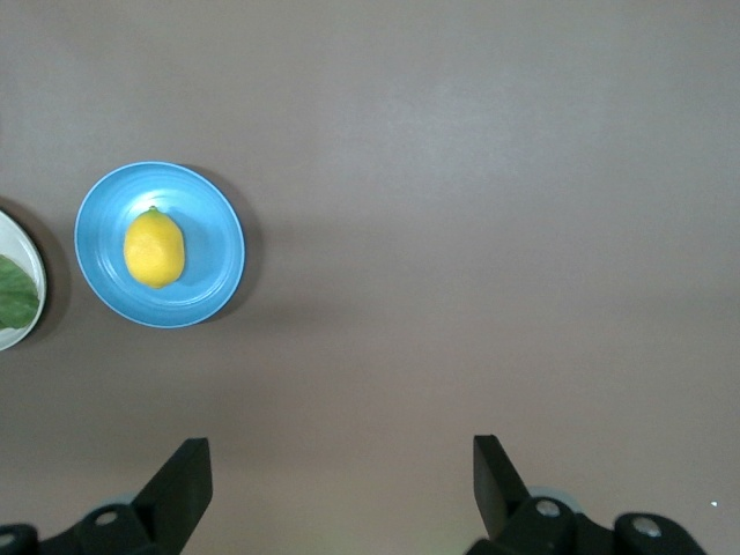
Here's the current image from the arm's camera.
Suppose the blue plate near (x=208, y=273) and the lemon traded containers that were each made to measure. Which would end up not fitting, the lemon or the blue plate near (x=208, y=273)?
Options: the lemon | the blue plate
the blue plate
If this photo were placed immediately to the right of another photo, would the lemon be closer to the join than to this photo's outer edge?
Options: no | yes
yes
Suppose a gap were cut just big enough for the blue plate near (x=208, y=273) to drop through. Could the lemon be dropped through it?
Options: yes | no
yes
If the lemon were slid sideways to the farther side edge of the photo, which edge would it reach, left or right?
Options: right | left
right
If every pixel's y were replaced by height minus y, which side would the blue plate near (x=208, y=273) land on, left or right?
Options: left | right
left
